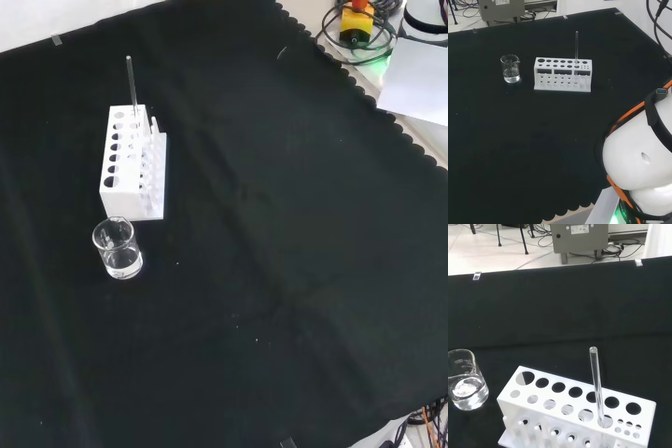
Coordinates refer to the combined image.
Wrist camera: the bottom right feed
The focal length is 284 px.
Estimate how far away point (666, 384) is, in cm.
54.1
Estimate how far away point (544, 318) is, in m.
0.711
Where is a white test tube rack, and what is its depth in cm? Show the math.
Position in the image: (576, 408)
Endpoints: (499, 407), (655, 407)
Apparent size = 655 − 499 = 156 px
True size ≈ 23.5 cm
Distance = focal length × true size ÷ apparent size = 284 × 23.5 ÷ 156 = 42.8 cm
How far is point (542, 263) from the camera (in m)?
2.448
